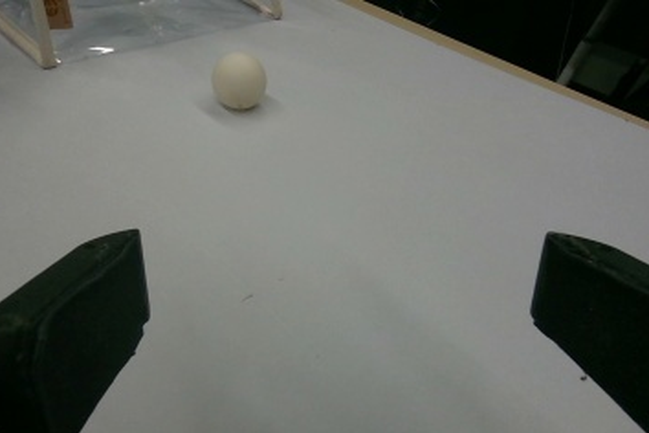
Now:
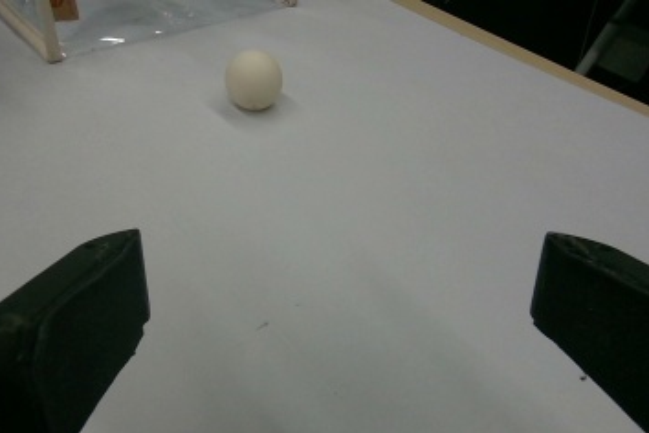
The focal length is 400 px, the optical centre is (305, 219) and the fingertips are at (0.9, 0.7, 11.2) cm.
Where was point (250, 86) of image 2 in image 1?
[236, 87]
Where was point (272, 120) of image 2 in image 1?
[258, 120]
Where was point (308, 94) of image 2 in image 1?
[293, 96]
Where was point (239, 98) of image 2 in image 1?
[225, 98]
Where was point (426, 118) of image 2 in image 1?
[408, 119]
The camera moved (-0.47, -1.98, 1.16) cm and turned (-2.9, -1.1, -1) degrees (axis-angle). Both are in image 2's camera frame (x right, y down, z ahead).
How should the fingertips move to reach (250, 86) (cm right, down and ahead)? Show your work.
In image 1: (236, 87)
Lens distortion: small
Corrected for the turn = (236, 87) rotated by (2.9, 1.1, 1) degrees = (245, 63)
Shift in y = 63 − 86 = -23 px
Pixels from centre = 63 − 219 = -156 px
Depth = (focal length × move down − pixels from centre × move ahead) ÷ shift = (400 × (-1.98) − (-156) × 1.16) ÷ (-23) = (-792 − (-180.96)) ÷ (-23) = -611.04 ÷ (-23) = 26.6 cm
Right of the camera = (x − centre x) × depth ÷ focal length = (250 − 305) × 26.6 ÷ 400 = -3.7 cm
Down from the camera = (y − centre y) × depth ÷ focal length = (86 − 219) × 26.6 ÷ 400 = -8.8 cm
Offset = (right, down, depth) − fingertips = (-3.7, -8.8, 26.6) − (0.9, 0.7, 11.2) = (-4.6, -9.5, 15.4) cm
Would the fingertips close on that exact spot? no
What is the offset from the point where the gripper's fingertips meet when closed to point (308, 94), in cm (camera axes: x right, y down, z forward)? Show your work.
In image 1: (293, 96)
Lens distortion: small
Corrected for the turn = (293, 96) rotated by (2.9, 1.1, 1) degrees = (303, 73)
Shift in y = 73 − 94 = -21 px
Pixels from centre = 73 − 219 = -146 px
Depth = (focal length × move down − pixels from centre × move ahead) ÷ shift = (400 × (-1.98) − (-146) × 1.16) ÷ (-21) = (-792 − (-169.36)) ÷ (-21) = -622.64 ÷ (-21) = 29.6 cm
Right of the camera = (x − centre x) × depth ÷ focal length = (308 − 305) × 29.6 ÷ 400 = 0.2 cm
Down from the camera = (y − centre y) × depth ÷ focal length = (94 − 219) × 29.6 ÷ 400 = -9.2 cm
Offset = (right, down, depth) − fingertips = (0.2, -9.2, 29.6) − (0.9, 0.7, 11.2) = (-0.7, -9.9, 18.4) cm
Would the fingertips close on that exact spot? no
